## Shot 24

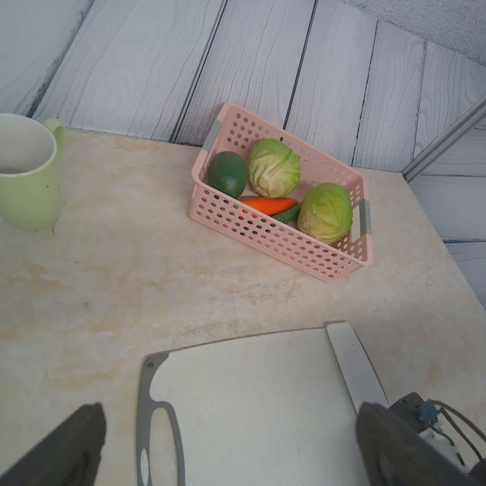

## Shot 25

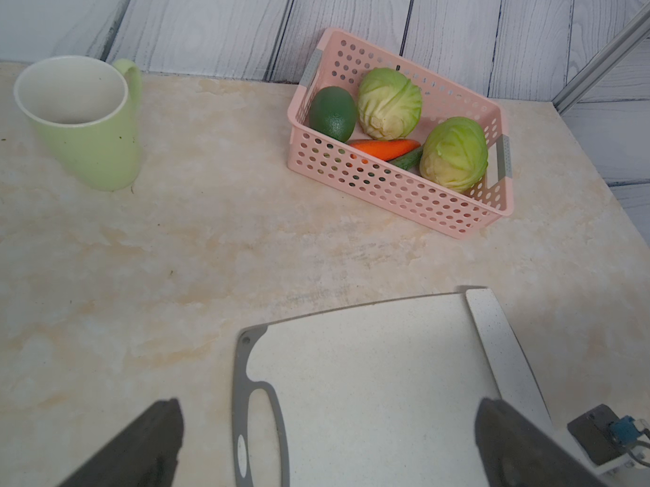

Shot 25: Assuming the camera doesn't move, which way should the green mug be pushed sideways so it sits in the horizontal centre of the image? right
